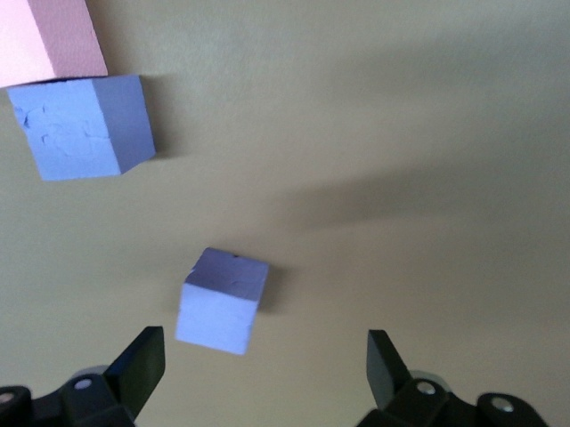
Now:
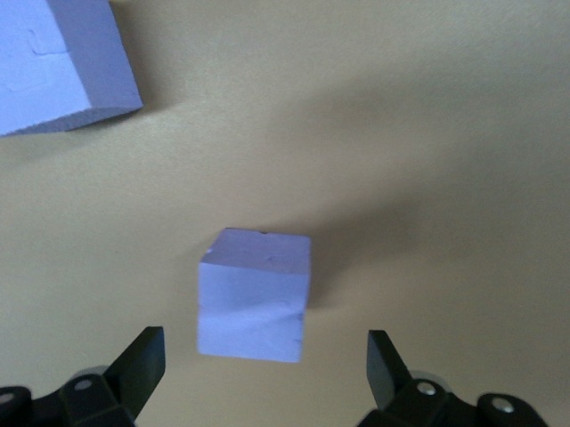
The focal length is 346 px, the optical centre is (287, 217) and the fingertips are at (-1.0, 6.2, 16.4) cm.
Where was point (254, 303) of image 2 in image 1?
[218, 314]
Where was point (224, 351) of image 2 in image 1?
[194, 341]
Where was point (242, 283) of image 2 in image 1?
[212, 300]
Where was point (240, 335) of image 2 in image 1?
[205, 333]
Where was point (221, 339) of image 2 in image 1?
[192, 333]
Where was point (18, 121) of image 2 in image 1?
[68, 174]
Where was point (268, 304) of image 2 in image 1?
[228, 316]
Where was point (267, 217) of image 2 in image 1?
[240, 241]
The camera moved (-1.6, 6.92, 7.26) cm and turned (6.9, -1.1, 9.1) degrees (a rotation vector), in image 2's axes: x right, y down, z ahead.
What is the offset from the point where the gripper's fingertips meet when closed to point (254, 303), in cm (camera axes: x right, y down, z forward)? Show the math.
Match in image 1: (218, 314)
Lens distortion: small
Corrected for the turn = (218, 314) rotated by (-6.9, 1.1, -9.1) degrees = (242, 370)
Disparity in y = 370 − 303 = 67 px
Pixels from centre = 370 − 217 = 153 px
Depth = (focal length × move down − pixels from centre × move ahead) / disparity = (346 × 6.92 − 153 × 7.26) / 67 = (2394.32 − 1110.78) / 67 = 1283.54 / 67 = 19.2 cm
Right of the camera = (x − centre x) × depth / focal length = (254 − 287) × 19.2 / 346 = -1.8 cm
Down from the camera = (y − centre y) × depth / focal length = (303 − 217) × 19.2 / 346 = 4.8 cm
Offset = (right, down, depth) − fingertips = (-1.8, 4.8, 19.2) − (-1.0, 6.2, 16.4) = (-0.8, -1.4, 2.8) cm
Between the fingers? no
